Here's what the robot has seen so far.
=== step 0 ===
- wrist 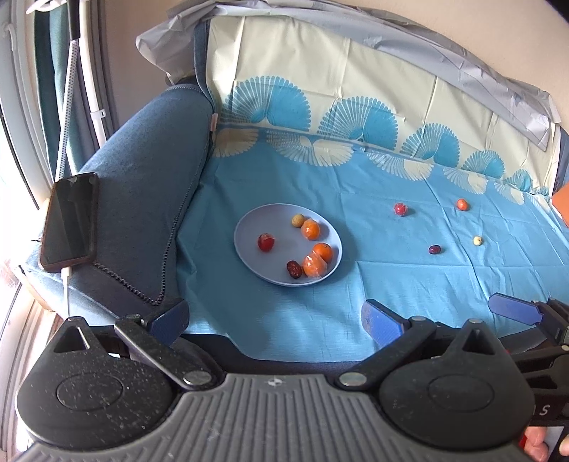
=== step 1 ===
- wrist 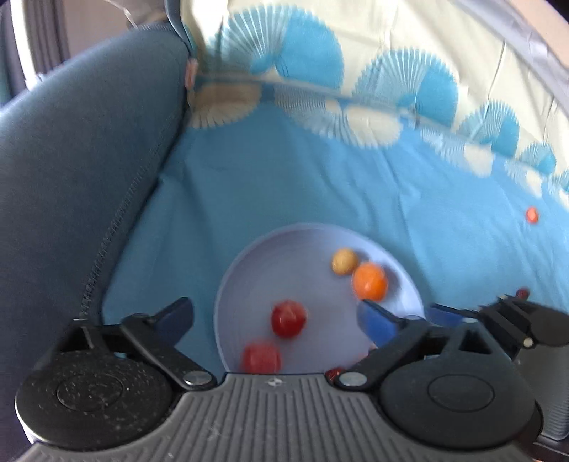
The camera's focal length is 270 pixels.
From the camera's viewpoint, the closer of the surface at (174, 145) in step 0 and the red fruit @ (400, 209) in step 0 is the surface at (174, 145) in step 0.
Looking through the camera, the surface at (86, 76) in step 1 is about 7.6 inches away.
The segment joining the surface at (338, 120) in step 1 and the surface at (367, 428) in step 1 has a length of 19.8 inches.
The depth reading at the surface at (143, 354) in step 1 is 2.7 inches.
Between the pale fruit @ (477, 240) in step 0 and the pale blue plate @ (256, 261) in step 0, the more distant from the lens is the pale fruit.
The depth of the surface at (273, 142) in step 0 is 29.9 inches.
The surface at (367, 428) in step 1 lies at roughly 1.7 inches from the camera.
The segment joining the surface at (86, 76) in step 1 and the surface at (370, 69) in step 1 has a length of 18.9 inches.
